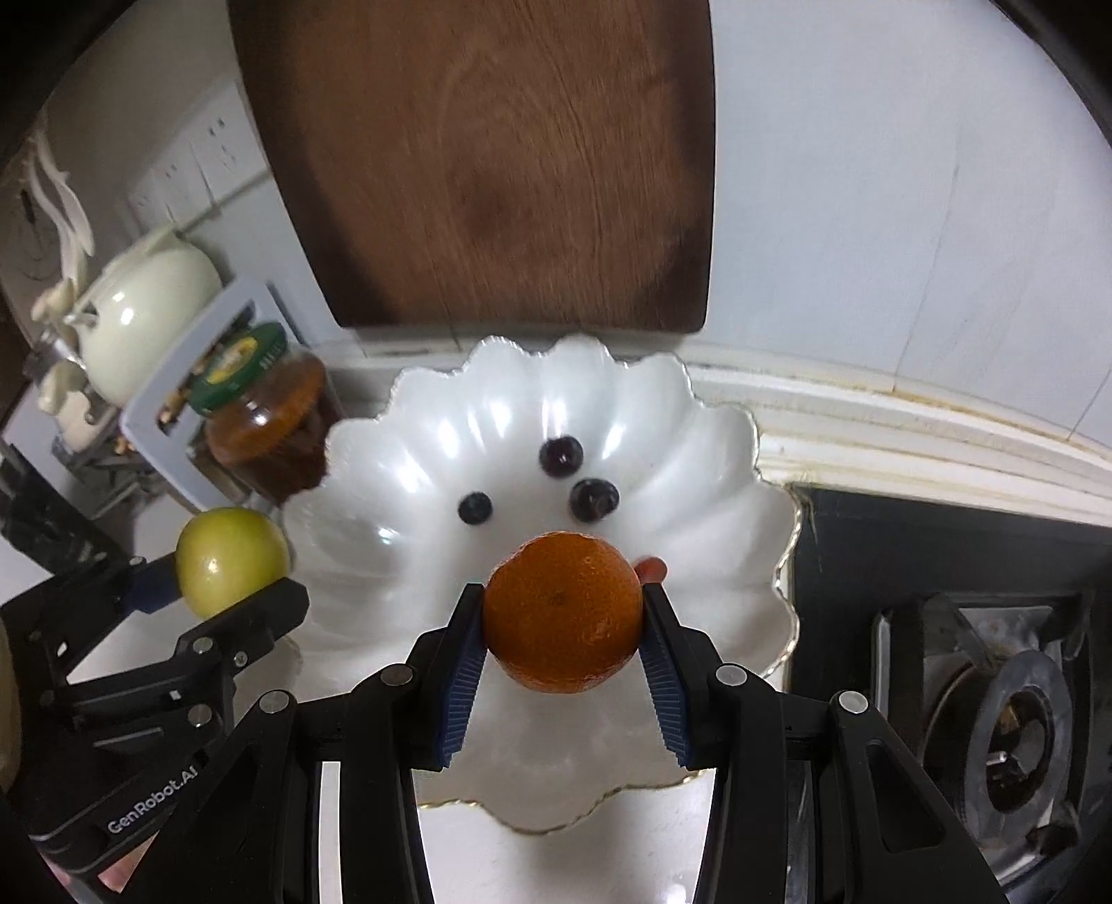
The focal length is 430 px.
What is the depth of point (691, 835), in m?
0.15
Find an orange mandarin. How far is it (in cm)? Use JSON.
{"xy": [563, 612], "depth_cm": 9.8}
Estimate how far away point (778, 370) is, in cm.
26.8
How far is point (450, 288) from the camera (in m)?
0.24
